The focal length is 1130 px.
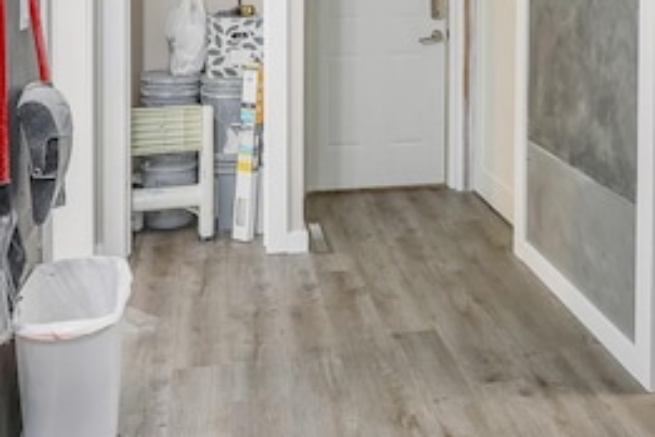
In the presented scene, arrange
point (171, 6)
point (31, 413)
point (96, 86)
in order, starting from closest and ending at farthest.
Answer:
point (31, 413), point (96, 86), point (171, 6)

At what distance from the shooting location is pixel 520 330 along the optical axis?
4075mm

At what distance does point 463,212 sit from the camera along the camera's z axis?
588 cm

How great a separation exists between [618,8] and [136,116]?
2.56 meters

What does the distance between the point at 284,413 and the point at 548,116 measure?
1.74 metres

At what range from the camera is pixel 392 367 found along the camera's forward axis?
148 inches

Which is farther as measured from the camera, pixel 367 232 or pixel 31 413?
pixel 367 232

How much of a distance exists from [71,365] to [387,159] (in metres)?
3.79

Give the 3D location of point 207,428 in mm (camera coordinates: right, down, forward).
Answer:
(-330, 586, 3323)

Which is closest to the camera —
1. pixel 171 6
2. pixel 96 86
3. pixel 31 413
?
pixel 31 413

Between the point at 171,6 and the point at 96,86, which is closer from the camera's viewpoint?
the point at 96,86

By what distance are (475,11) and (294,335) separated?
2662 mm

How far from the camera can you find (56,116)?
2805 mm

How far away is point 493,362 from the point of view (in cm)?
376

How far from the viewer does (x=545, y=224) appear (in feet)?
15.0

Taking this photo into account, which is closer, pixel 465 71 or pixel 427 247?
pixel 427 247

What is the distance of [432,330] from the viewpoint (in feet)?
13.5

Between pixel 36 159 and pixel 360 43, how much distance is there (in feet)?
11.6

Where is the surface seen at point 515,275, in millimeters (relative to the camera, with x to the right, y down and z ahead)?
(796, 239, 4761)

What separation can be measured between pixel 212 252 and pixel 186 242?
246mm

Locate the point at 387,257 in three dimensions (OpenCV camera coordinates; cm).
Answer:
(27, 17, 509)

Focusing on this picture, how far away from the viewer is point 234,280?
4828mm

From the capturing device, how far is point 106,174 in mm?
5148
